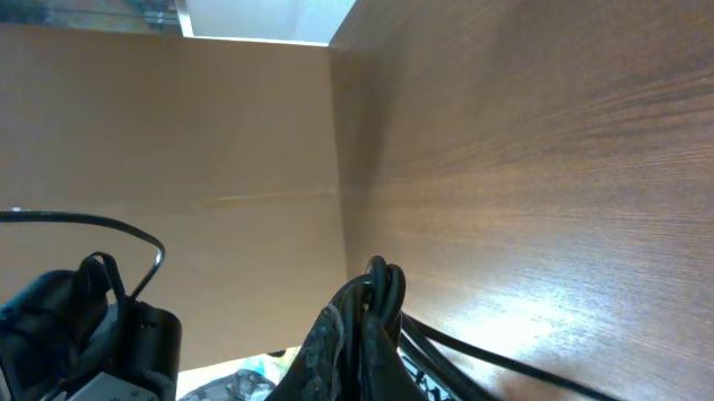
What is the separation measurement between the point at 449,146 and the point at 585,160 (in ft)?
0.717

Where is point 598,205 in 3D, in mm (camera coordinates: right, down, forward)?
(218, 4, 331)

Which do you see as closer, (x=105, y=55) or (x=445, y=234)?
(x=445, y=234)

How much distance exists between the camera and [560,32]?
352 mm

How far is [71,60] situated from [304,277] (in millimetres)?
770

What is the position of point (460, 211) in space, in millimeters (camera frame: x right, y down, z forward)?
(148, 16, 528)

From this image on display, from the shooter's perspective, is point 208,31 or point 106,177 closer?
point 106,177

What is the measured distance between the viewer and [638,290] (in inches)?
11.94

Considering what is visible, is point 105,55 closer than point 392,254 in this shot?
No

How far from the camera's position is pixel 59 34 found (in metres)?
0.839

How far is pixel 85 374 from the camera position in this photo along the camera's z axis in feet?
0.806

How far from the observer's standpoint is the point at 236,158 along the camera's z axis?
956 mm

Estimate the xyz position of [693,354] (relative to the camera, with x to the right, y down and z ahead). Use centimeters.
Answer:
(24.9, 11.4, 27.2)

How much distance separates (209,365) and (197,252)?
0.288 m

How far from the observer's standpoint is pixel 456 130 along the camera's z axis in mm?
519

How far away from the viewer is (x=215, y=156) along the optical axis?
36.94 inches

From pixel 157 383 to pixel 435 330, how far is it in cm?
45.2

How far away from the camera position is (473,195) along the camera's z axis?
495 mm

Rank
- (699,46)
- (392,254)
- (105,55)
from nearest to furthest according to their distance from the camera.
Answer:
1. (699,46)
2. (392,254)
3. (105,55)

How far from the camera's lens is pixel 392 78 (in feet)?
2.267

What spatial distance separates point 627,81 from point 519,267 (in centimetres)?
21.9

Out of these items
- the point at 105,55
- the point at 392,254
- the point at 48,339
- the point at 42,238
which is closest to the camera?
the point at 48,339

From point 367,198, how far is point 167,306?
557 millimetres
